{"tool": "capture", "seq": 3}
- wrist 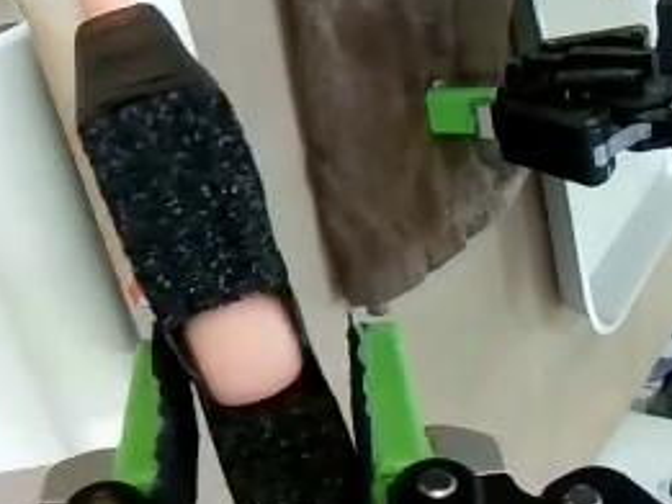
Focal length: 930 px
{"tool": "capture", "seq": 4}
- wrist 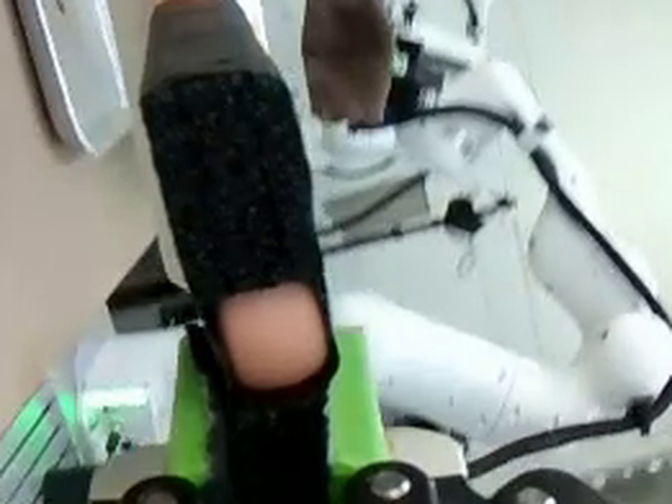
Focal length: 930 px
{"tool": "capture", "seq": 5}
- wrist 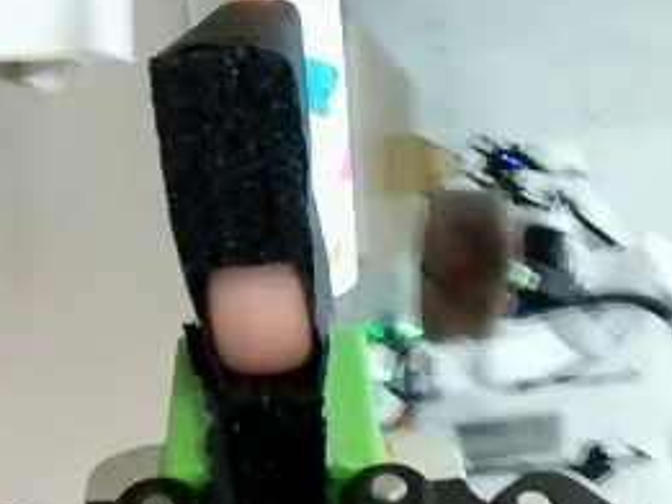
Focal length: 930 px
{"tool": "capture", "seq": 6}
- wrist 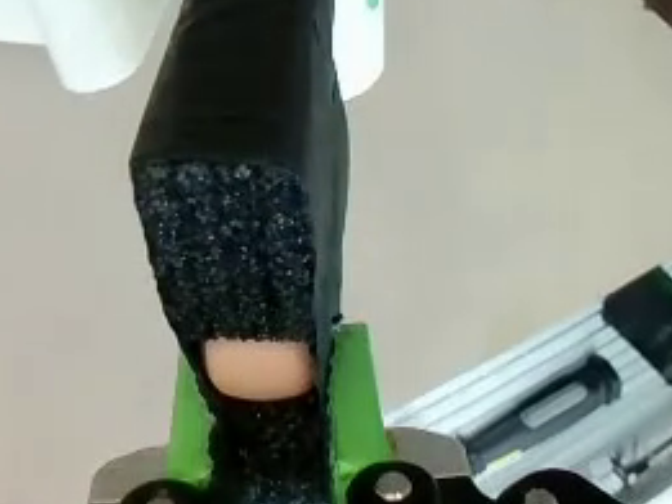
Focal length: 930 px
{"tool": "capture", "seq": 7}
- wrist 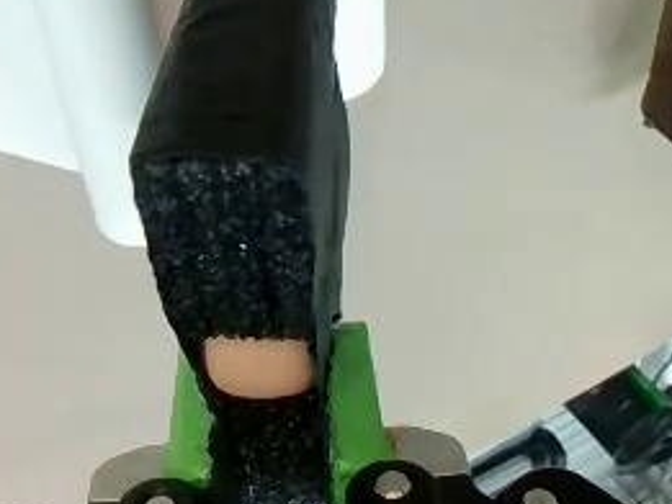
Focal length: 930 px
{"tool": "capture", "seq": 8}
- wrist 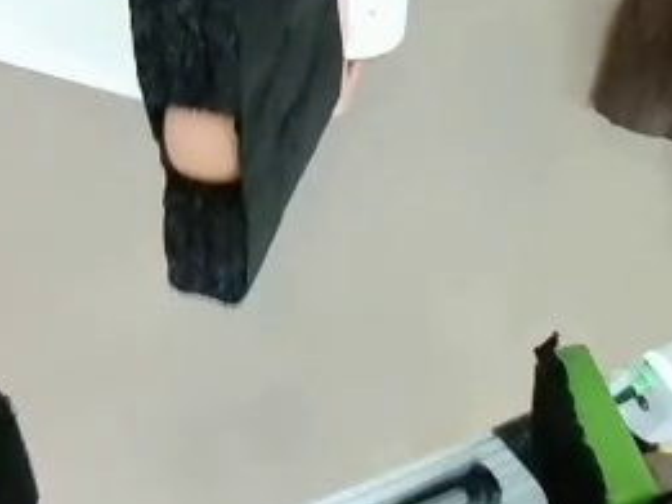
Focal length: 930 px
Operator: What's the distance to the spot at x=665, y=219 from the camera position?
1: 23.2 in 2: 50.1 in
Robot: 1
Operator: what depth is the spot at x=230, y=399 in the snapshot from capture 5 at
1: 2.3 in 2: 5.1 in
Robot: 2
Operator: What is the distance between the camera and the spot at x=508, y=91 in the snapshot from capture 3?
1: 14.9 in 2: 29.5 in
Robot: 1
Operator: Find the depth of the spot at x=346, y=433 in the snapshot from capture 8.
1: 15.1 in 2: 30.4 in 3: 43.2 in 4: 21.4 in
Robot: 4
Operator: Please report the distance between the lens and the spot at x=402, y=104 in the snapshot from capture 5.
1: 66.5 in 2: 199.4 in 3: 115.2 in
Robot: 3
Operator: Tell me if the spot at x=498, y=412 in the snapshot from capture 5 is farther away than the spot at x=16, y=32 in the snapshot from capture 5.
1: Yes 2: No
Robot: 1
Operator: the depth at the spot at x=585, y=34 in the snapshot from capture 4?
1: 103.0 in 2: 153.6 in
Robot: 2
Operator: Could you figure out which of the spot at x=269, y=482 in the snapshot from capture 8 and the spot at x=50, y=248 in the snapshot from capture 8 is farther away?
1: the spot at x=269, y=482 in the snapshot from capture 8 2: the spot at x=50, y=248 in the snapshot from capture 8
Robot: 1
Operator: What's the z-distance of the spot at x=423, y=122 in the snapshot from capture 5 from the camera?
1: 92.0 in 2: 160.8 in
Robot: 2
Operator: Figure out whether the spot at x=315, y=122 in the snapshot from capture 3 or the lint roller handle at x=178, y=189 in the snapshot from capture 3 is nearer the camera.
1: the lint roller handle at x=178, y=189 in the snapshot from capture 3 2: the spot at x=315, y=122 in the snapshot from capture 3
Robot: 1
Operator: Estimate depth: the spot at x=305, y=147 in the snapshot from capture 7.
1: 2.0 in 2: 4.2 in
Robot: 2
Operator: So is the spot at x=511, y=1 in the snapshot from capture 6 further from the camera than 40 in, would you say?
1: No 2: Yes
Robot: 1
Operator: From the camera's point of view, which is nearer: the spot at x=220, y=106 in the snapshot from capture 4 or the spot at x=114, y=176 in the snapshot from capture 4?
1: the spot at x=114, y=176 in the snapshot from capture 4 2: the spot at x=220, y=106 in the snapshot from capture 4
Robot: 2
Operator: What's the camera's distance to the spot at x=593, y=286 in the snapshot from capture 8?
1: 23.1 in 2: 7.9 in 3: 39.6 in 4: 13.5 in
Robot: 1
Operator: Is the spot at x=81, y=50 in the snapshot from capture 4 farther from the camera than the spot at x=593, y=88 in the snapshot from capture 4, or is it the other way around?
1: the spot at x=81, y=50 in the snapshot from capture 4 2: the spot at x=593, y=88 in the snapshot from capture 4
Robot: 2
